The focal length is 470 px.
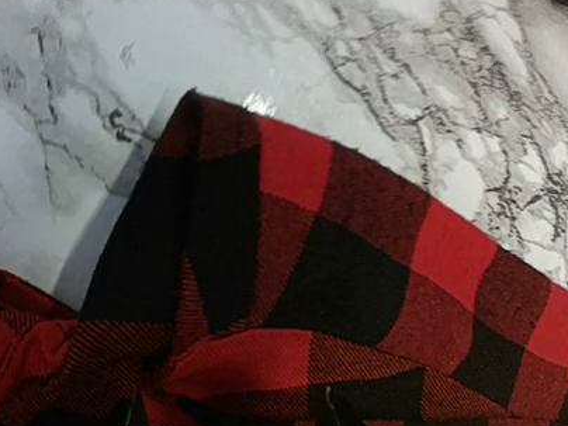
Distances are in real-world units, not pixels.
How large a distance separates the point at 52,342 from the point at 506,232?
0.162m

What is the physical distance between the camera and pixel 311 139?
114mm

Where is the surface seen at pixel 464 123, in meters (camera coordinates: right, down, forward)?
(0.068, -0.032, 0.167)

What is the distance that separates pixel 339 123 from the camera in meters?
0.146

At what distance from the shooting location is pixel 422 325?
0.131 metres

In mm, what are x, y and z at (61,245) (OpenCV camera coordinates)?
(-57, 9, 113)

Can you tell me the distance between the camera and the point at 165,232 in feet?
0.341

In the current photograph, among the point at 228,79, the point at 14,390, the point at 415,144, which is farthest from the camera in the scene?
the point at 415,144

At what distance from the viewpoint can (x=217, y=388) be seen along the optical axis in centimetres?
11.0

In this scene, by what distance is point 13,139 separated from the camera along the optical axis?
0.108 m

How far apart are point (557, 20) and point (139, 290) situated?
0.745 feet

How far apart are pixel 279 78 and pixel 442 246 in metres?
0.069

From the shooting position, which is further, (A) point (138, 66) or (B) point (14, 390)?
(A) point (138, 66)

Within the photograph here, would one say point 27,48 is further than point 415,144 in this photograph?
No

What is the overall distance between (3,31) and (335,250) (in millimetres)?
106

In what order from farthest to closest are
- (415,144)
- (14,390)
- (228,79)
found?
(415,144)
(228,79)
(14,390)

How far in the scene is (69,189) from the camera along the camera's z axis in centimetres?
11.4

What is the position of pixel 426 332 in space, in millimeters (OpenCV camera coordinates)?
(42, 35, 132)

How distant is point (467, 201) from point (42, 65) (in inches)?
5.80

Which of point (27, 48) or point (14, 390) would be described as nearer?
point (14, 390)

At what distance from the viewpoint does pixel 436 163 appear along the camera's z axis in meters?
0.161

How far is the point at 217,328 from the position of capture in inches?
4.06

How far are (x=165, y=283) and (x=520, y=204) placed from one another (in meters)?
0.147
